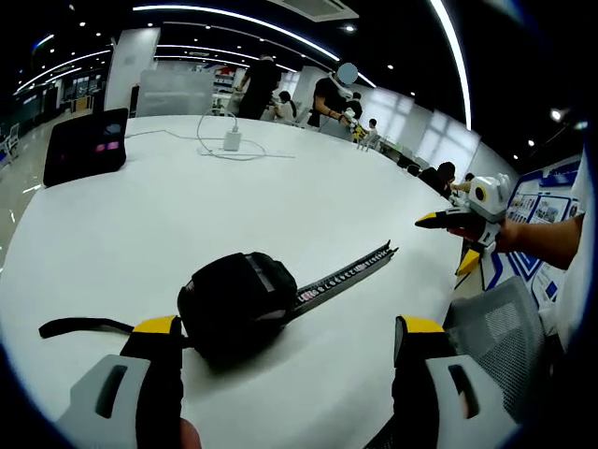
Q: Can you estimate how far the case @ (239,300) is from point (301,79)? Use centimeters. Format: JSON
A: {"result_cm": 718.3}
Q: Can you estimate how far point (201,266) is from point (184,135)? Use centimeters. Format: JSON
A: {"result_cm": 52.9}
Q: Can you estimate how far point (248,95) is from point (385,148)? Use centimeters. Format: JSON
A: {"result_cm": 435.0}
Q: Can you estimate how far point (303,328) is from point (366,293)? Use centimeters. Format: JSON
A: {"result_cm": 11.0}
